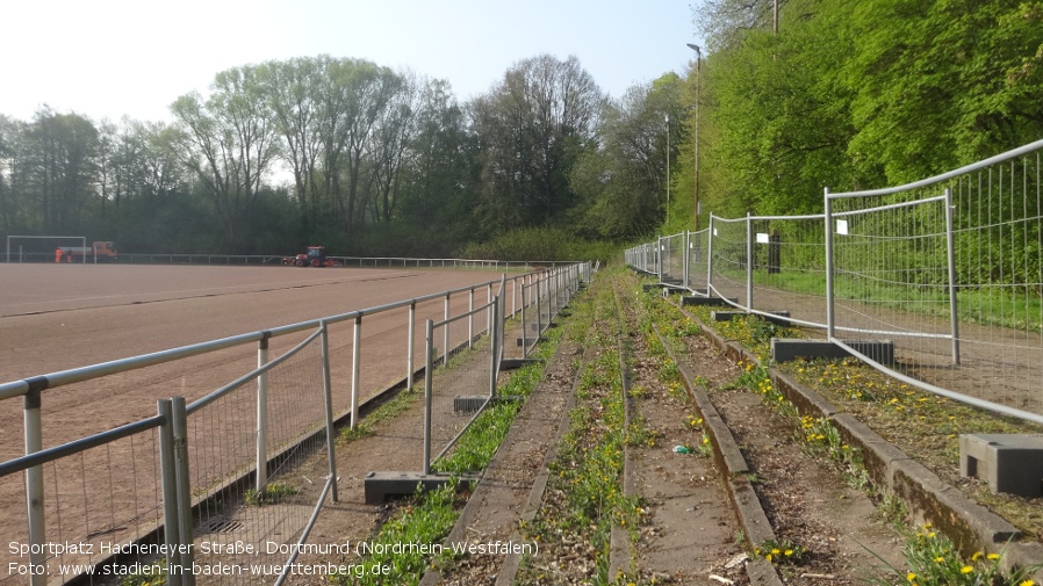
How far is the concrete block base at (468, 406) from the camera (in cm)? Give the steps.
Edge pixels: (453, 402), (486, 402)
Real size ≈ 33.4 cm
Apparent size = 486 - 453 = 33 px
Focal length ≈ 850 px
Distance from the camera = focal length × real size / apparent size = 850 × 33.4 / 33 = 860.3 cm
